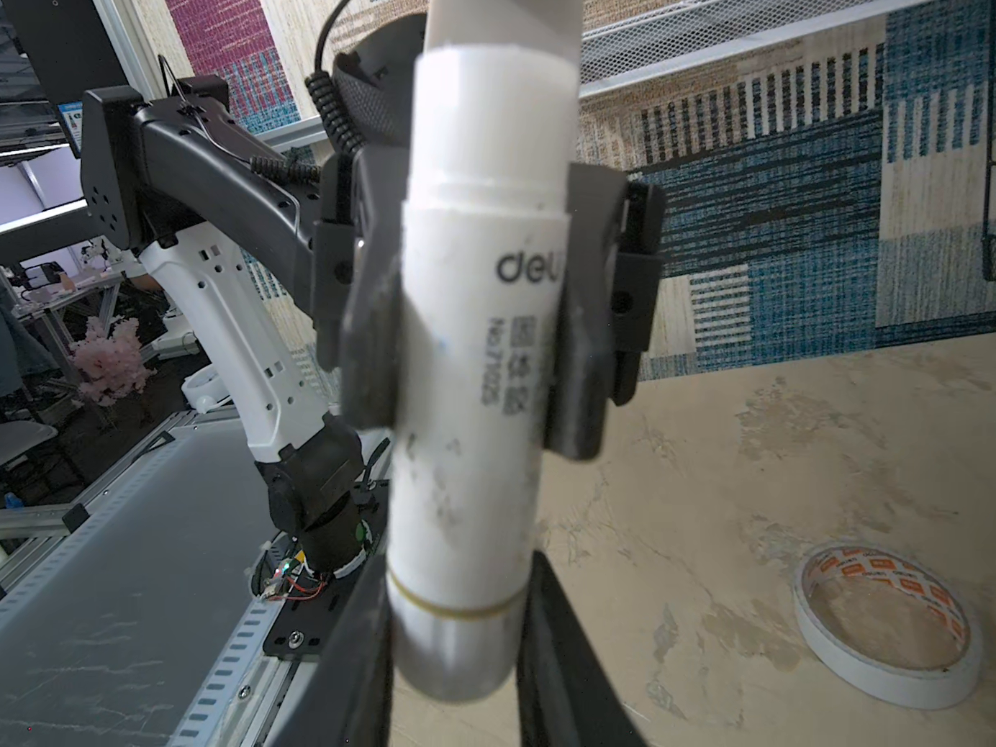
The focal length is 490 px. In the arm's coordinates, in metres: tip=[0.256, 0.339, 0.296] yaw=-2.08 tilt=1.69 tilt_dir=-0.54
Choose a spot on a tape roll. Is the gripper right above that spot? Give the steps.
Tape roll: pixel (918, 688)
Spot straight below the gripper: (452, 586)
Gap right in the image ≈ 0.208 m
Gap up in the image ≈ 0.116 m, after correcting for the viewing angle (in raw pixels, the point is below the landing spot)
Image right, in the arm's axes = (cos(yaw), sin(yaw)) = (cos(-2.08), sin(-2.08)) = (-0.487, -0.873)
Image up, in the arm's axes = (-sin(yaw), cos(yaw)) = (0.873, -0.487)
Move = gap right × image right + gap up × image up = 0.208 × (-0.487, -0.873) + 0.116 × (0.873, -0.487) = (0.000, -0.238) m
New position = tip + move = (0.256, 0.339) + (0.000, -0.238) = (0.256, 0.101) m
Length of the move = √(0.000² + (-0.238)²) = 0.238 m
Lined up (within 0.02 m)? 0.238 ≥ 0.02, so no
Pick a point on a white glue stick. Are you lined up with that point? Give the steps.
White glue stick: pixel (496, 106)
Spot straight below the gripper: (452, 586)
Gap right in the image ≈ 0.024 m
Gap up in the image ≈ -0.007 m, after correcting for the viewing angle (in raw pixels, the point is above the landing spot)
Image right, in the arm's axes = (cos(yaw), sin(yaw)) = (cos(-2.08), sin(-2.08)) = (-0.487, -0.873)
Image up, in the arm's axes = (-sin(yaw), cos(yaw)) = (0.873, -0.487)
Move = gap right × image right + gap up × image up = 0.024 × (-0.487, -0.873) + (-0.007) × (0.873, -0.487) = (-0.018, -0.018) m
New position = tip + move = (0.256, 0.339) + (-0.018, -0.018) = (0.238, 0.321) m
Length of the move = √((-0.018)² + (-0.018)²) = 0.025 m
Lined up (within 0.02 m)? 0.025 ≥ 0.02, so no
